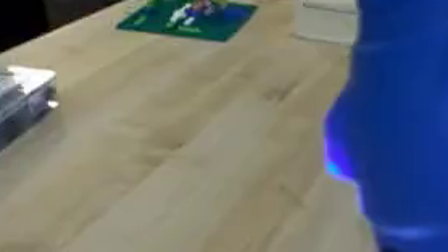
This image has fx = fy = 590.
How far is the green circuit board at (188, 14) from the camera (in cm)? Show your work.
Physical size ≈ 16.1 cm
Opposite edges: (139, 8), (246, 21)
Size in pixels = √((246 - 139)² + (21 - 8)²) = 108 px
Depth = focal length × physical size / size in pixels = 590 × 16.1 / 108 = 88.0 cm
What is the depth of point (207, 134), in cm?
57.4
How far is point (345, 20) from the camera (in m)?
0.77
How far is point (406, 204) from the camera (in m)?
0.08
